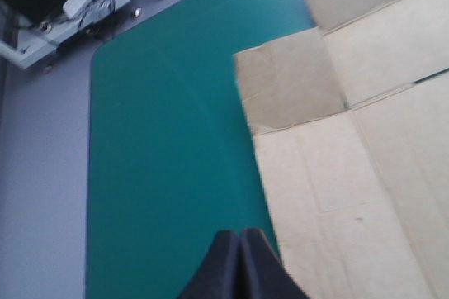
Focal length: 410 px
(1) Measure how far the box at (386, 182) is from the gripper's fingertips. (Unit: mm)
Solution: Roughly 254 millimeters
